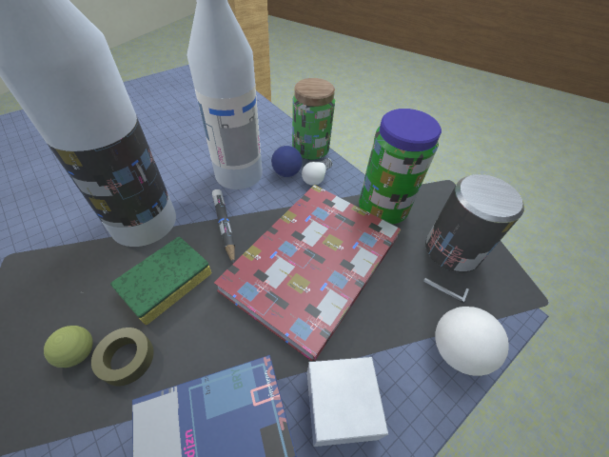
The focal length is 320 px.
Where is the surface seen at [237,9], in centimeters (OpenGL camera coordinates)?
(-26.0, 84.8, -125.0)

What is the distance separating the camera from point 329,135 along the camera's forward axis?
52.9 cm

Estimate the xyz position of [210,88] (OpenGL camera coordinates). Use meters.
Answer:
(-0.109, 0.164, -0.376)

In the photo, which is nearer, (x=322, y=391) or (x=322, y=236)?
(x=322, y=391)

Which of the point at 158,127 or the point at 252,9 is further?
the point at 252,9

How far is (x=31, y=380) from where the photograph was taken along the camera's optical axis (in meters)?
0.321

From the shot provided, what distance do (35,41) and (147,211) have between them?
19.4 centimetres

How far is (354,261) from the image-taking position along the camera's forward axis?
1.315 feet

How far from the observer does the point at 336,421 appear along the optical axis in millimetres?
274

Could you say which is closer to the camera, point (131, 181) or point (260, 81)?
point (131, 181)

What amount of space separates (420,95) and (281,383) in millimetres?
2472

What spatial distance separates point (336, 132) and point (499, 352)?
1.862 meters

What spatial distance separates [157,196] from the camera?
1.307 feet

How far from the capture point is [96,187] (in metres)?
0.342

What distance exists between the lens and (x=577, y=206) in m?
1.692

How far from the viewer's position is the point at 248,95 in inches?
15.75

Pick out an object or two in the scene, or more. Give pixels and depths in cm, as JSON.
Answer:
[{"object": "jar", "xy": [312, 117], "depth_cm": 48.4}, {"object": "sponge", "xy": [162, 279], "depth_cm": 36.9}, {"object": "ball", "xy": [286, 161], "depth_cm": 48.7}, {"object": "box", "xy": [344, 402], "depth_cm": 28.3}]

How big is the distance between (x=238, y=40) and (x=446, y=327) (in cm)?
37.7
